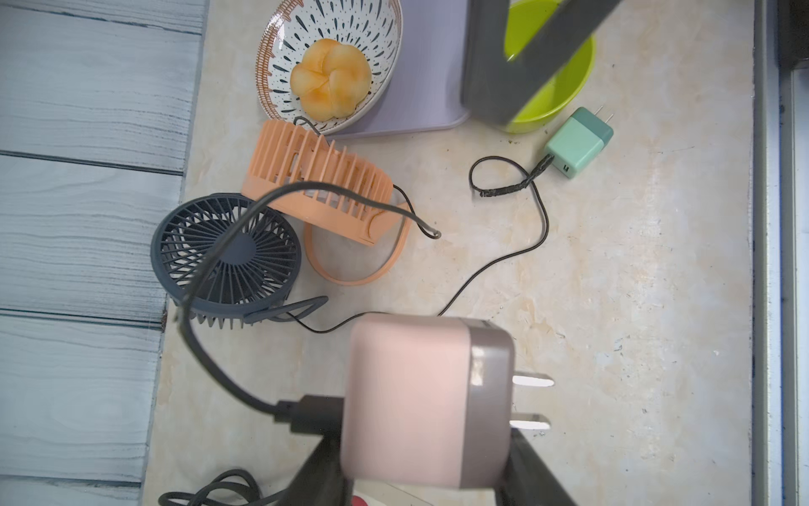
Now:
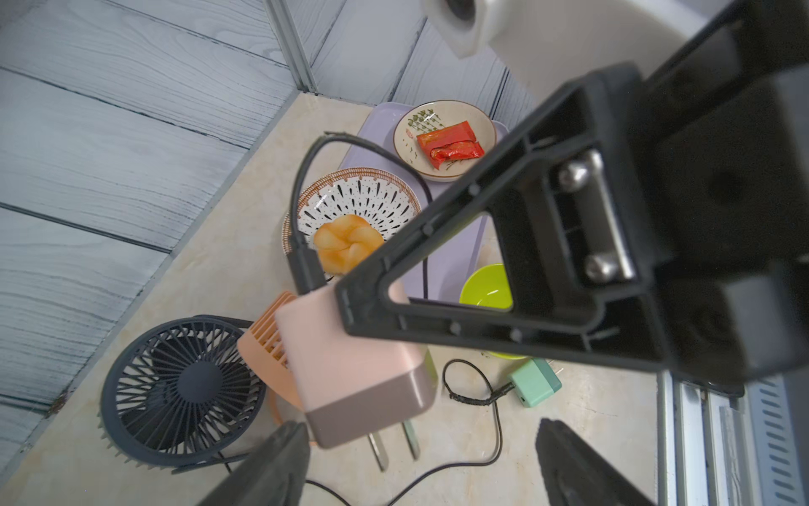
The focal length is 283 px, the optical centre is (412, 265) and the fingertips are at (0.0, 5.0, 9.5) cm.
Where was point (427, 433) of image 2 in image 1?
[466, 241]
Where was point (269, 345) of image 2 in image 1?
[283, 176]
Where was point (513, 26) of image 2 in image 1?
out of view
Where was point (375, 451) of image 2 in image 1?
[419, 273]
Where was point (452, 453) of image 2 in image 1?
[496, 250]
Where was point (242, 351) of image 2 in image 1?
[258, 195]
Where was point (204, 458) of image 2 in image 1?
[270, 303]
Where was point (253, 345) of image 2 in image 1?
[265, 186]
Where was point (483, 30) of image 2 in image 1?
out of view
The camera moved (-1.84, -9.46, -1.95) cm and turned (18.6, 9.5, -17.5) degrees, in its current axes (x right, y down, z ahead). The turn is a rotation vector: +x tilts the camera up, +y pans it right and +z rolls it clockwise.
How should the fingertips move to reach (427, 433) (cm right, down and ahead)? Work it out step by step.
In image 1: (466, 241)
Lens distortion: small, but non-square pixels can throw off triangulation
Depth by eye ≈ 32.5 cm
Right of the camera ≈ 1.6 cm
Down from the camera ≈ 18.0 cm
From the fingertips = (right, down, depth) - fingertips = (1.6, 18.0, 32.5) - (0.0, 5.0, 9.5) = (1.6, 13.0, 23.0) cm
Between the fingers? no
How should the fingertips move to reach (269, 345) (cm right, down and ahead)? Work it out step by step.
In image 1: (283, 176)
Lens distortion: small
Corrected for the turn = (283, 176) rotated by (-18.6, -9.5, 17.5) degrees = (254, 224)
Disparity in y = 224 - 345 = -121 px
Pixels from centre = 224 - 265 = -41 px
Depth = (focal length × move down - pixels from centre × move ahead) / disparity = (283 × (-9.46) - (-41) × (-1.95)) / (-121) = (-2677.18 - 79.95) / (-121) = -2757.13 / (-121) = 22.8 cm
Right of the camera ≈ -11.6 cm
Down from the camera ≈ 6.0 cm
From the fingertips = (right, down, depth) - fingertips = (-11.6, 6.0, 22.8) - (0.0, 5.0, 9.5) = (-11.6, 1.0, 13.3) cm
Between the fingers? no
